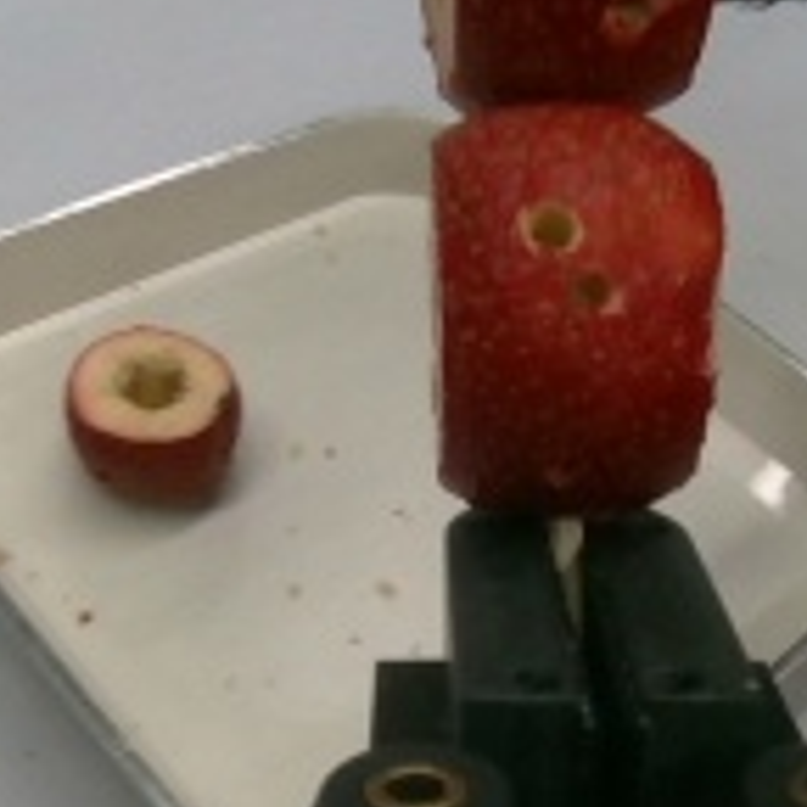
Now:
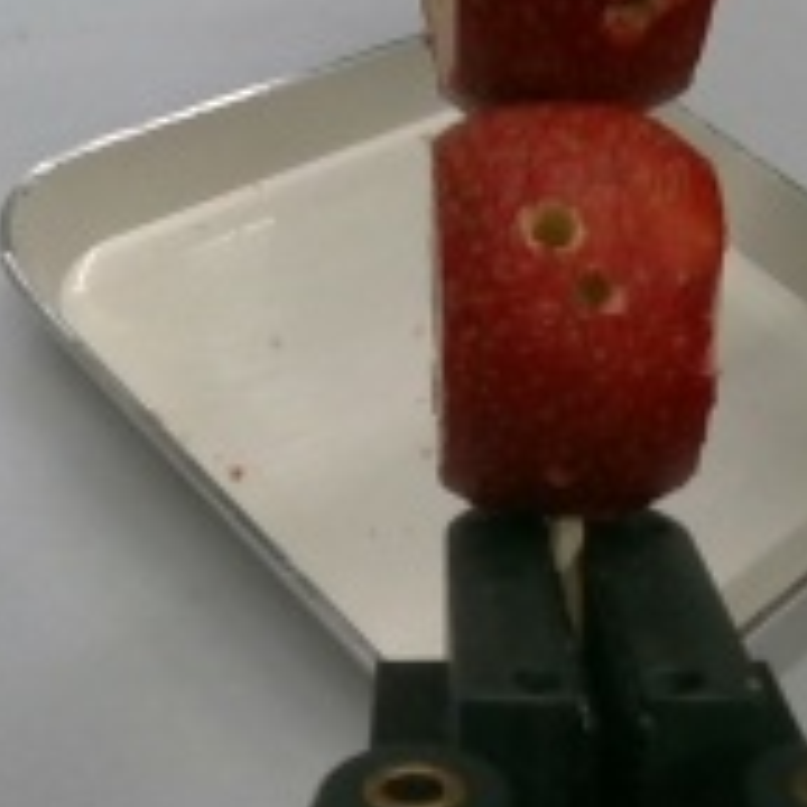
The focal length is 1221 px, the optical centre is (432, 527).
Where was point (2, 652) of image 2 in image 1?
out of view
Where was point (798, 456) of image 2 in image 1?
hidden
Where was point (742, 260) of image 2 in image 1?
hidden
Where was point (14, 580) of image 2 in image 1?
out of view
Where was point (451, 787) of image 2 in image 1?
on the gripper
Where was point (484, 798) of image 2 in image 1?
on the gripper
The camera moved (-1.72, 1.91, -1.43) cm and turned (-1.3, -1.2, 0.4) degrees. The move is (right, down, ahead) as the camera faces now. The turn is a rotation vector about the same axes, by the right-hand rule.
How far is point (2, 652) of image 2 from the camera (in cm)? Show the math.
In image 1: out of view, so can't triangulate
Depth by eye ~ 18.2 cm
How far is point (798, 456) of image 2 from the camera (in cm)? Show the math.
In image 1: hidden, so can't triangulate
Depth by eye ~ 23.1 cm
